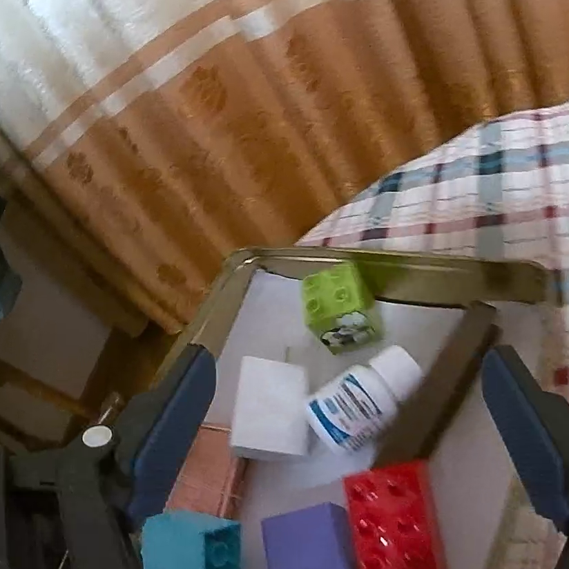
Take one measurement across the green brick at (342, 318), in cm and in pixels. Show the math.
Actual span ~ 4.7 cm
Endpoints: (323, 270), (354, 348)
Span in pixels = sqrt((354 - 323)**2 + (348 - 270)**2) = 84 px
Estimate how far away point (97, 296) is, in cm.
113.6
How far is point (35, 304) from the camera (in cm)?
105.1
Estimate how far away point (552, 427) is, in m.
0.073
